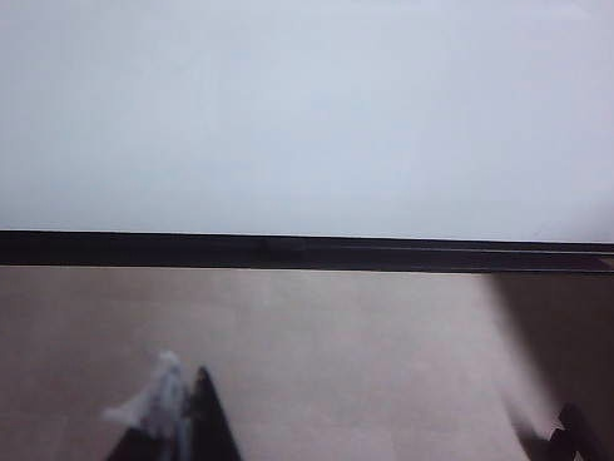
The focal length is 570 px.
how far left or right do the fingers have to go to be in line with the whiteboard at pixel x=374, y=48
In mm, please.
=> 100 millimeters to the right
how far is the whiteboard at pixel x=374, y=48 in front of gripper along the direction its pointing
In mm, please.
=> 329 millimeters
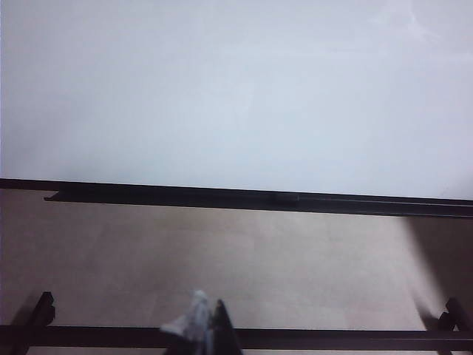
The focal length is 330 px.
how far left or right do the fingers have to go to be in line with the whiteboard at pixel x=335, y=96
In mm, please.
=> 116 millimeters to the right
how far is the whiteboard at pixel x=335, y=96 in front of gripper along the direction its pointing
In mm, please.
=> 330 millimeters
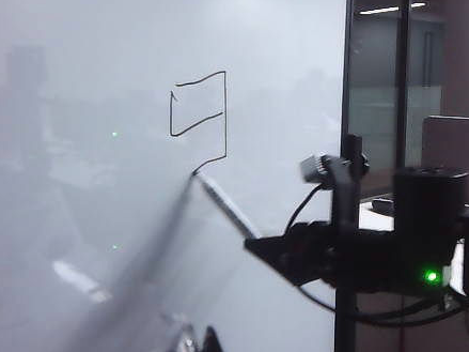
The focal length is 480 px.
how far left or right do the fingers have to go to be in line with the whiteboard at pixel x=55, y=229
In mm, please.
=> 177 millimeters to the left
how far is the whiteboard at pixel x=55, y=229 in front of gripper along the direction its pointing
In mm, please.
=> 312 millimeters
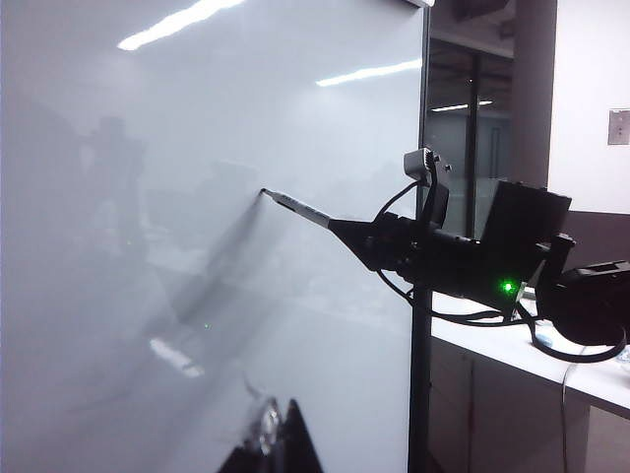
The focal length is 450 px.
how far left or right do the fingers have to go to be in line with the whiteboard at pixel x=160, y=286
In mm, please.
=> 168 millimeters to the left
how far is the whiteboard at pixel x=160, y=286 in front of gripper along the direction its pointing
In mm, please.
=> 328 millimeters
